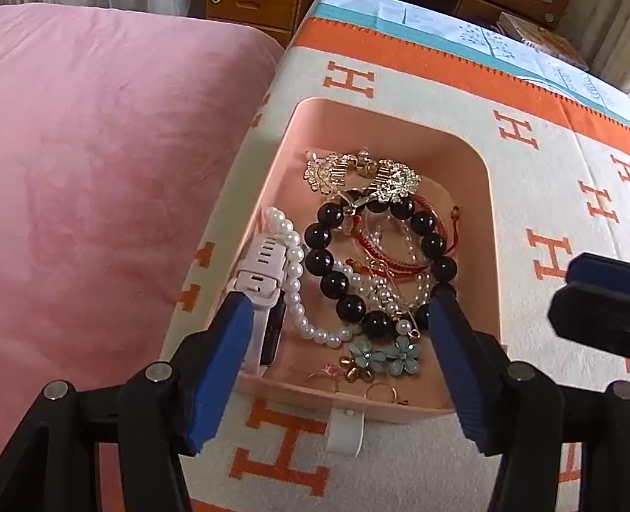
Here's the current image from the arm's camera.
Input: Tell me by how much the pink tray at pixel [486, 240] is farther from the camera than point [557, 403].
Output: 138 mm farther.
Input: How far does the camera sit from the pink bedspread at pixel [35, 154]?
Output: Estimated at 381 mm.
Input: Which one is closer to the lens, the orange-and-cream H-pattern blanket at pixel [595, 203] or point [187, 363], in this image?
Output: It's point [187, 363].
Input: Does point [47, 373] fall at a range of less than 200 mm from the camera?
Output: no
